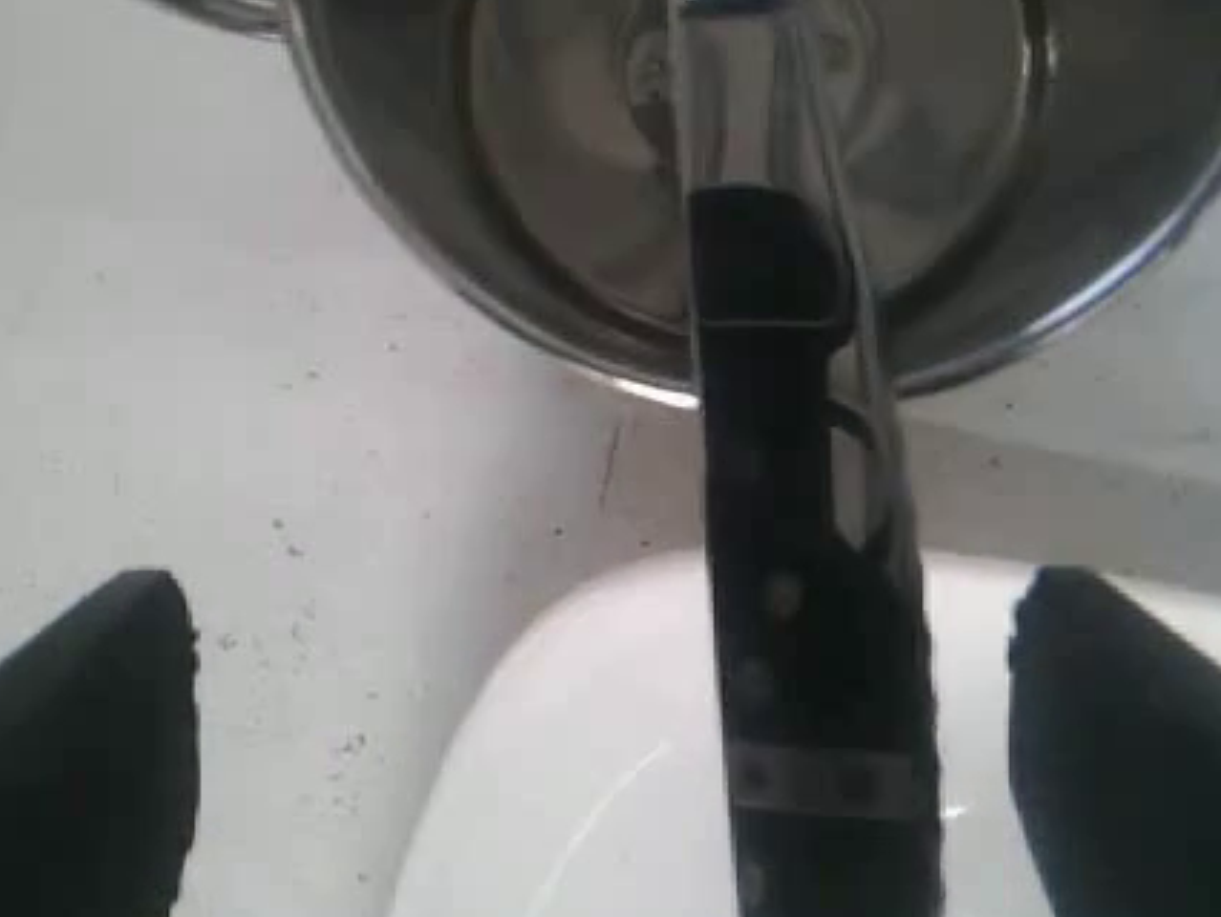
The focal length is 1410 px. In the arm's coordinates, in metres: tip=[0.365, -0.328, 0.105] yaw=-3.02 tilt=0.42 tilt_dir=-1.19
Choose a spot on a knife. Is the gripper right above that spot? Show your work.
Knife: pixel (798, 534)
Spot straight below the gripper: (642, 590)
Offset right in the picture ≈ 0.016 m
Offset up in the picture ≈ 0.013 m
Picture right, in the arm's axes = (cos(yaw), sin(yaw)) = (cos(-3.02), sin(-3.02)) = (-0.993, -0.121)
Picture up, in the arm's axes = (-sin(yaw), cos(yaw)) = (0.121, -0.993)
Move = offset right × picture right + offset up × picture up = 0.016 × (-0.993, -0.121) + 0.013 × (0.121, -0.993) = (-0.014, -0.015) m
Target = tip + move = (0.365, -0.328) + (-0.014, -0.015) = (0.351, -0.343) m
Length of the move = √((-0.014)² + (-0.015)²) = 0.021 m
Lined up (within 0.02 m)? 0.021 ≥ 0.02, so no
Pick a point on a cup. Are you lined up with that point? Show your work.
Cup: pixel (534, 44)
Spot straight below the gripper: (642, 590)
Offset right in the picture ≈ -0.017 m
Offset up in the picture ≈ 0.069 m
Picture right, in the arm's axes = (cos(yaw), sin(yaw)) = (cos(-3.02), sin(-3.02)) = (-0.993, -0.121)
Picture up, in the arm's axes = (-sin(yaw), cos(yaw)) = (0.121, -0.993)
Move = offset right × picture right + offset up × picture up = -0.017 × (-0.993, -0.121) + 0.069 × (0.121, -0.993) = (0.025, -0.066) m
Target = tip + move = (0.365, -0.328) + (0.025, -0.066) = (0.390, -0.394) m
Length of the move = √(0.025² + (-0.066)²) = 0.071 m
Lined up (within 0.02 m)? 0.071 ≥ 0.02, so no
